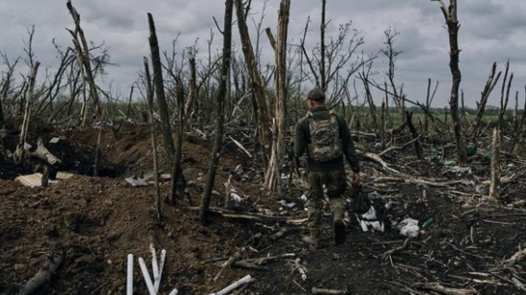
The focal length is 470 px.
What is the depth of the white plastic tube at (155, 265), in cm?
462.5
